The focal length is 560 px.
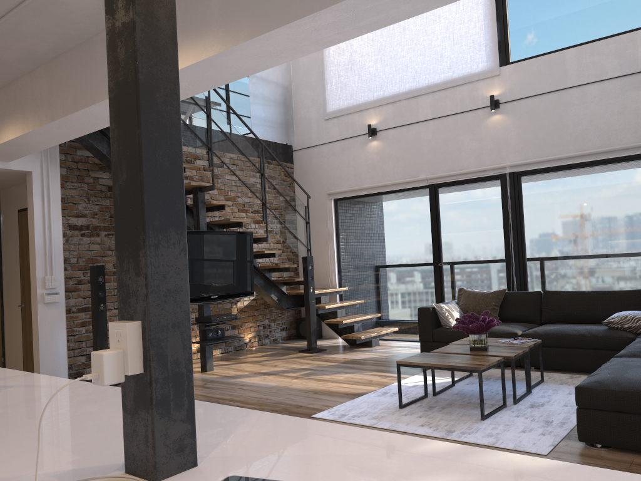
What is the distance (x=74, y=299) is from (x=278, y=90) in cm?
431

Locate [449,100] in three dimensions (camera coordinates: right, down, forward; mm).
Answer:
(1620, -1860, 6955)

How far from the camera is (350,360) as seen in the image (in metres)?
6.23

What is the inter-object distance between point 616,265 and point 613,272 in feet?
0.26

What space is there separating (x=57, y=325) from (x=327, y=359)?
287 cm

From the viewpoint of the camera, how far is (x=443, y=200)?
7.11m

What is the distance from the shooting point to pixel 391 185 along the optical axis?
7476 mm

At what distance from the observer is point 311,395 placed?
4649 mm

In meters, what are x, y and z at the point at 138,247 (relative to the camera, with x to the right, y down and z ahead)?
(-0.34, 0.00, 1.04)

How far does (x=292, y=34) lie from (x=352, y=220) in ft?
17.5

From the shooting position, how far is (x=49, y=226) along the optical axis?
5.56 metres

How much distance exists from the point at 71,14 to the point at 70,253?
9.79 ft

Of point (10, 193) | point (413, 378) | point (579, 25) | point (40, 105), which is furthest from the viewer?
point (10, 193)

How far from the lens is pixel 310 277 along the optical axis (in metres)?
7.02

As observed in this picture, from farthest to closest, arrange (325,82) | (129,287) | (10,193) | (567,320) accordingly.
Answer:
1. (325,82)
2. (10,193)
3. (567,320)
4. (129,287)

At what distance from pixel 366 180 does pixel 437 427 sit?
468cm

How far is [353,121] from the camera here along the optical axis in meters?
7.86

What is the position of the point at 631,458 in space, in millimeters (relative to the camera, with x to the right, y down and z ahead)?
(1615, 1083, 2878)

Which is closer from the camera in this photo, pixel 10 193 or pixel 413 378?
pixel 413 378

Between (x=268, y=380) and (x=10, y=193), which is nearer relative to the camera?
(x=268, y=380)

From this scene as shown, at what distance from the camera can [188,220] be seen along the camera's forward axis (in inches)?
249

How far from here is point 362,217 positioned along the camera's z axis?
25.8 feet

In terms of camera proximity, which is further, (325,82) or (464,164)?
(325,82)
